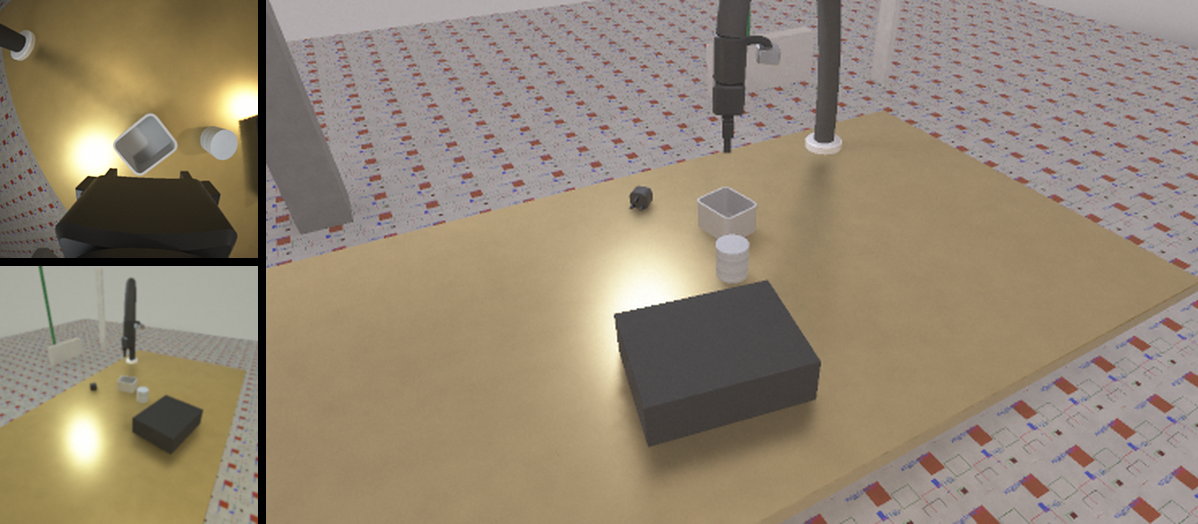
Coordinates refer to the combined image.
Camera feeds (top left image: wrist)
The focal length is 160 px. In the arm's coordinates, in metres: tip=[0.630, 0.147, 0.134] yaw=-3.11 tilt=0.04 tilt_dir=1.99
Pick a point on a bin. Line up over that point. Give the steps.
Bin: at (145, 144)
Spot straight below the gripper: (148, 140)
Offset right in the image: about -0.008 m
Offset up in the image: about -0.009 m
Image right, in the arm's axes = (cos(yaw), sin(yaw)) = (cos(-3.11), sin(-3.11)) = (-1.000, -0.032)
Image up, in the arm's axes = (-sin(yaw), cos(yaw)) = (0.032, -1.000)
Move = offset right * image right + offset up * image up = -0.008 * (-1.000, -0.032) + (-0.009) * (0.032, -1.000) = (0.008, 0.009) m
New position = tip + move = (0.630, 0.147) + (0.008, 0.009) = (0.638, 0.156) m
Length of the move = sqrt(0.008^2 + 0.009^2) = 0.012 m
Lined up before moving (within 0.02 m)? 0.012 < 0.02, so yes
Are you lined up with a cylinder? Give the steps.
Cylinder: at (218, 142)
Spot straight below the gripper: (148, 140)
Offset right in the image: about 0.132 m
Offset up in the image: about 0.013 m
Image right, in the arm's axes = (cos(yaw), sin(yaw)) = (cos(-3.11), sin(-3.11)) = (-1.000, -0.032)
Image up, in the arm's axes = (-sin(yaw), cos(yaw)) = (0.032, -1.000)
Move = offset right * image right + offset up * image up = 0.132 * (-1.000, -0.032) + 0.013 * (0.032, -1.000) = (-0.132, -0.017) m
New position = tip + move = (0.630, 0.147) + (-0.132, -0.017) = (0.498, 0.130) m
Length of the move = sqrt((-0.132)^2 + (-0.017)^2) = 0.133 m
Lined up (within 0.02 m)? 0.133 >= 0.02, so no
